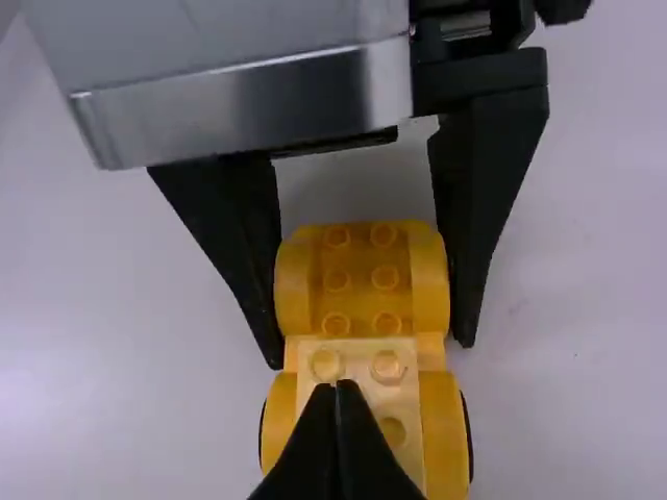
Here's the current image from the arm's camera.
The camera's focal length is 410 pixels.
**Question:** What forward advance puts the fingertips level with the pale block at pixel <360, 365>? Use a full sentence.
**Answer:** Ignoring sideways offset, the pale block at pixel <360, 365> is ahead of the fingertips along the gripper's axis by 1.3 cm.

